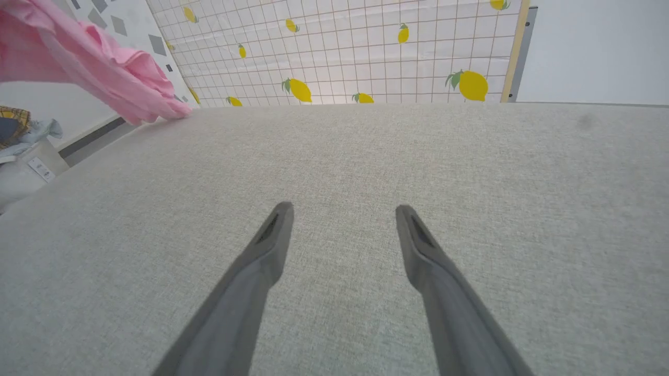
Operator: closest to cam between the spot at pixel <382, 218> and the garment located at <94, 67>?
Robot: spot at pixel <382, 218>
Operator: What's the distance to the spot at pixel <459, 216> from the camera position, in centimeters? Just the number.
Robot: 18.1
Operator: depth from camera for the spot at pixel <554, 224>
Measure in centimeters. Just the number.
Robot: 16.2
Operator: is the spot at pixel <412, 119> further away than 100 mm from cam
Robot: yes
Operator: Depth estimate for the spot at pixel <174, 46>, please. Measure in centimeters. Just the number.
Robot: 103.2
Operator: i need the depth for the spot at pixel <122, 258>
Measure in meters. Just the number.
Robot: 0.213
